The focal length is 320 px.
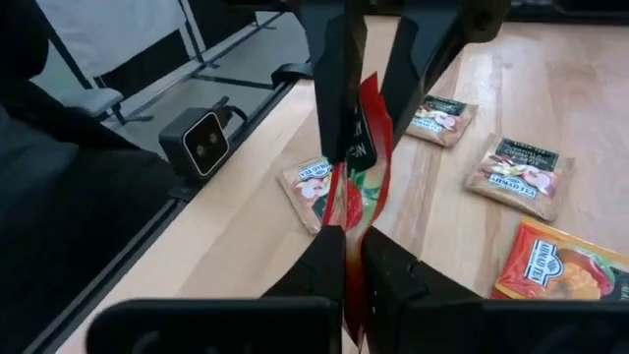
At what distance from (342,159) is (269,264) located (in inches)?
5.04

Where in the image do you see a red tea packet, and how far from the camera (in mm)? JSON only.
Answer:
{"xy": [359, 162], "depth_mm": 107}

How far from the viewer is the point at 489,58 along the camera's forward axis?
1.317 feet

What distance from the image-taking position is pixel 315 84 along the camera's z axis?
0.112m

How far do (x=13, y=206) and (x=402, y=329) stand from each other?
0.631 meters

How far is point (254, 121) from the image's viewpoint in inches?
13.46

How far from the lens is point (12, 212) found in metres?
0.474

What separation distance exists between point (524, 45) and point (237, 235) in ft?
1.447

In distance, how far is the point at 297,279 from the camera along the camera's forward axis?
66mm

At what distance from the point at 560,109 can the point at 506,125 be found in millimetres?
64

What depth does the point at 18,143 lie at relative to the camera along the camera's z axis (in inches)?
20.68

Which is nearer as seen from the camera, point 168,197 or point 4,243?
point 168,197

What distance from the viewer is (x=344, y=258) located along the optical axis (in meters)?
0.081

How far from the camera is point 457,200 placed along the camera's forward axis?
0.791ft

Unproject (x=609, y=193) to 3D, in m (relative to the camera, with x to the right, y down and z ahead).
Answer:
(0.217, 0.011, 0.233)

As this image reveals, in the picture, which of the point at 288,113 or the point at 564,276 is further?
the point at 288,113

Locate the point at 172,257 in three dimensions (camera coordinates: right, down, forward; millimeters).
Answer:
(-102, 56, 226)

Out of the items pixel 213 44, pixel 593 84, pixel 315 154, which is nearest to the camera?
pixel 315 154
